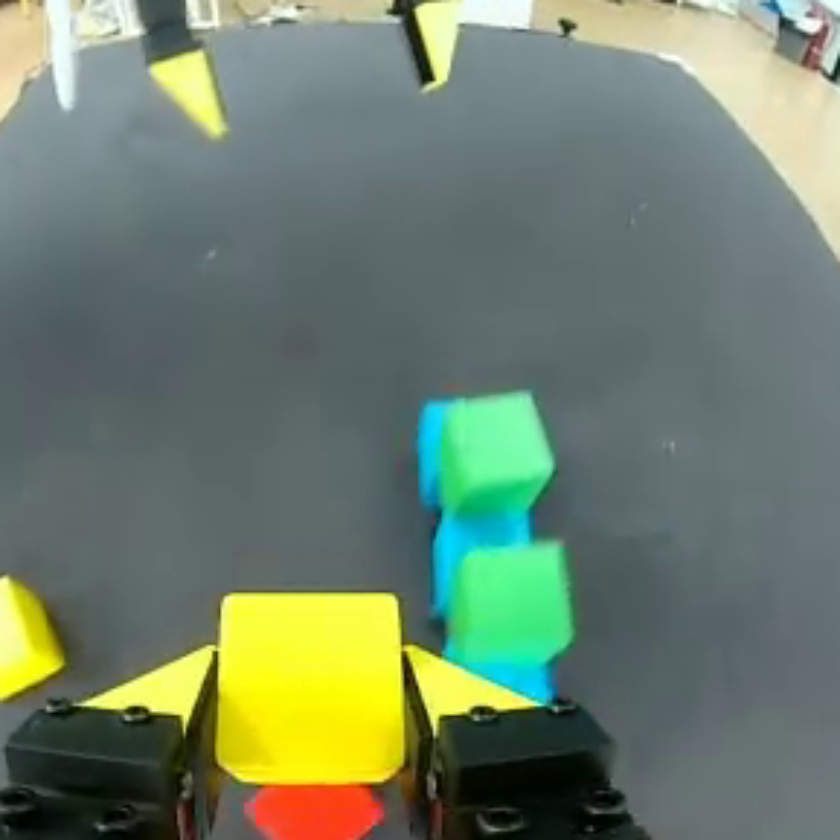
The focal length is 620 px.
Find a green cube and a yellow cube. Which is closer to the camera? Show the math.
Green cube: at (498, 454), depth ≈ 18.6 cm
Yellow cube: at (309, 664), depth ≈ 9.7 cm
Compare the depths: 9.7 < 18.6
Closer to the camera: yellow cube
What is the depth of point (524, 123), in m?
0.40
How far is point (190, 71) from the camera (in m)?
0.20
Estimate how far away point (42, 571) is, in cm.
22.7
